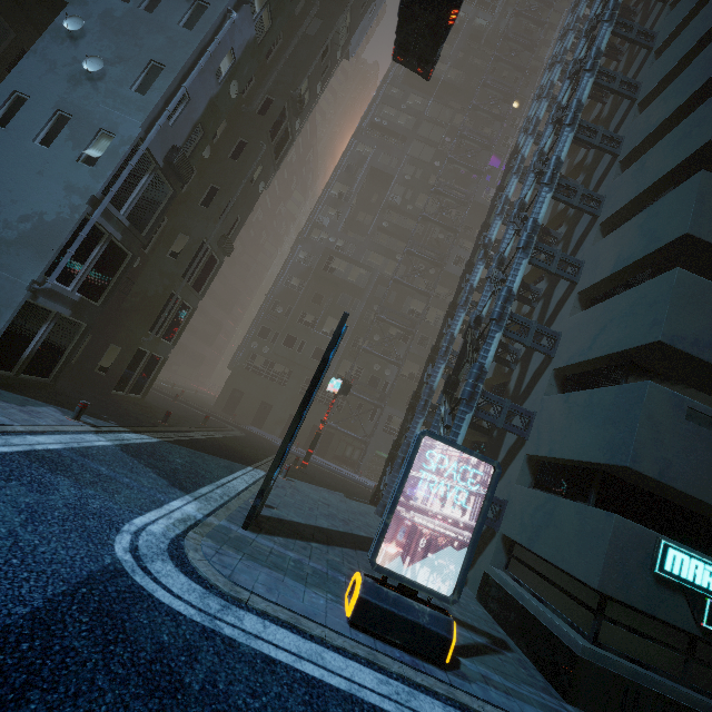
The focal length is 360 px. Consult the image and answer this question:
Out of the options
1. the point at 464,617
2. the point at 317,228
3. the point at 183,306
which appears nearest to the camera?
the point at 464,617

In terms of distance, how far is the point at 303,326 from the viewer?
35875 mm

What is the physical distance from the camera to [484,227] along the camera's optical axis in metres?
22.8

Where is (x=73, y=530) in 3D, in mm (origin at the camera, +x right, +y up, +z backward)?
(-3995, -2466, -5043)

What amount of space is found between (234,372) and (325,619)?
3111cm

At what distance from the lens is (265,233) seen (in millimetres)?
61812

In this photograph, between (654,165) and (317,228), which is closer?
(654,165)

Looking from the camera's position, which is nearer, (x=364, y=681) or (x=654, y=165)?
(x=364, y=681)

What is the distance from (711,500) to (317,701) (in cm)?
864

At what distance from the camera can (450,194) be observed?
39031mm

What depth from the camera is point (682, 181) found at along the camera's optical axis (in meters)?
10.6

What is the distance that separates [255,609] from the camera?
203 inches

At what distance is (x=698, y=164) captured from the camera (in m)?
10.0

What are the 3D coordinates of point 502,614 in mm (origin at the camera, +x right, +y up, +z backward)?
(3714, -6567, -9039)

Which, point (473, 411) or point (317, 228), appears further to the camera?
point (317, 228)

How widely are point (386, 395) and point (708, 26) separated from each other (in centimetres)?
2795

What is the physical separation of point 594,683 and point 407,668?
13.3 feet

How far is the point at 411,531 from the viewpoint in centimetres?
1137

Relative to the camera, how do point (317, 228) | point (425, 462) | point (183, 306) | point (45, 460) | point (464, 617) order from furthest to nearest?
point (317, 228)
point (183, 306)
point (425, 462)
point (464, 617)
point (45, 460)

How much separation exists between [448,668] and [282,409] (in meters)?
29.6

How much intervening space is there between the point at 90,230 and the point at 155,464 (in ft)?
25.4

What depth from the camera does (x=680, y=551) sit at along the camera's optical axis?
7.07 meters

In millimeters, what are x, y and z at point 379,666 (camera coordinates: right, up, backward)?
(344, -4473, -5121)
